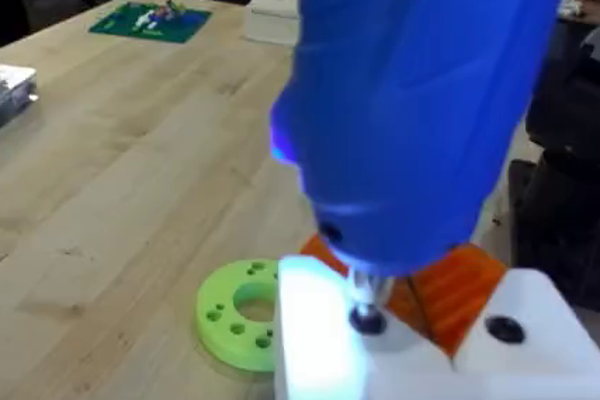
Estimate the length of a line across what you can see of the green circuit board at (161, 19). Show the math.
Physical span ≈ 16.1 cm
Endpoints: (109, 13), (202, 25)
Apparent span = sqrt((202 - 109)^2 + (25 - 13)^2) = 94 px
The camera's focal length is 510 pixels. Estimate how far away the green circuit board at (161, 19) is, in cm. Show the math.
Distance from the camera = focal length * physical span / apparent span = 510 * 16.1 / 94 = 87.4 cm
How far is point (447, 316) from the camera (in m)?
0.104
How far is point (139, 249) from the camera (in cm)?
41.3
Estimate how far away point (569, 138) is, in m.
0.356
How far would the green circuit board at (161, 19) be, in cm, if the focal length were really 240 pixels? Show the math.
Distance from the camera = focal length * physical span / apparent span = 240 * 16.1 / 94 = 41.1 cm
